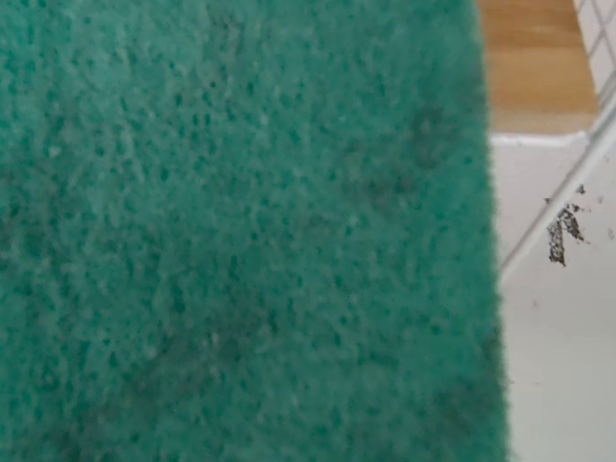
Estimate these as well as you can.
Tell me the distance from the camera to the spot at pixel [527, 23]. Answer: 6.1 inches
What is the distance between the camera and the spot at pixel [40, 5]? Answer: 2.6 inches
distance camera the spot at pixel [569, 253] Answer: 16.3 inches
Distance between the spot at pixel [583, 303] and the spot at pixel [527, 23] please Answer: 11.2 inches
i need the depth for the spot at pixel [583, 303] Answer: 15.7 inches
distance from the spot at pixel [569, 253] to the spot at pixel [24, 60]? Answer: 15.9 inches
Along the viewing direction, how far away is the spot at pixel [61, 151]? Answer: 2.7 inches
